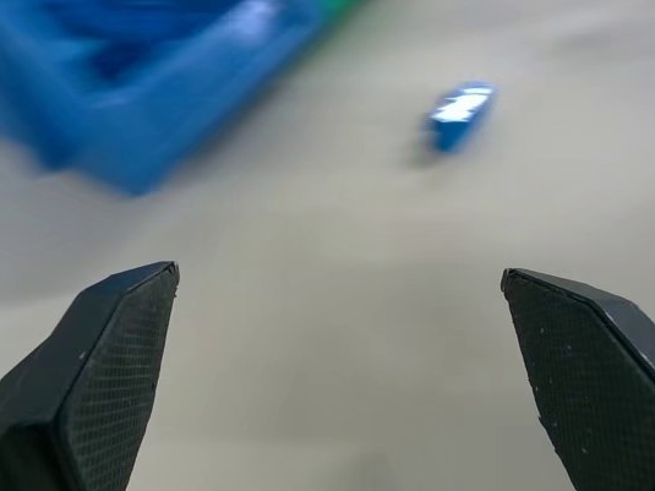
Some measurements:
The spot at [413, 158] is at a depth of 199 mm.
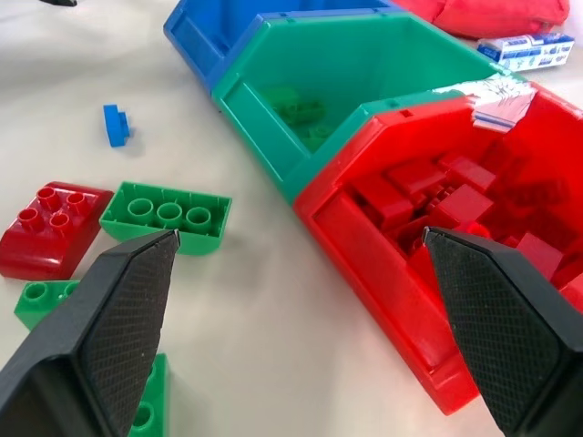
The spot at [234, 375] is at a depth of 161 mm.
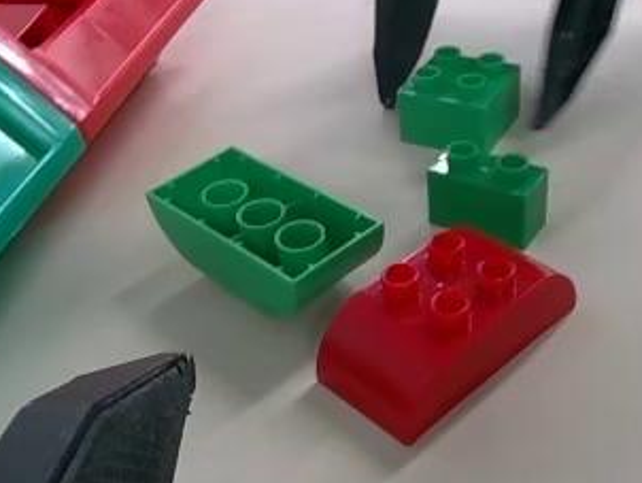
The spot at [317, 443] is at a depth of 193 mm.
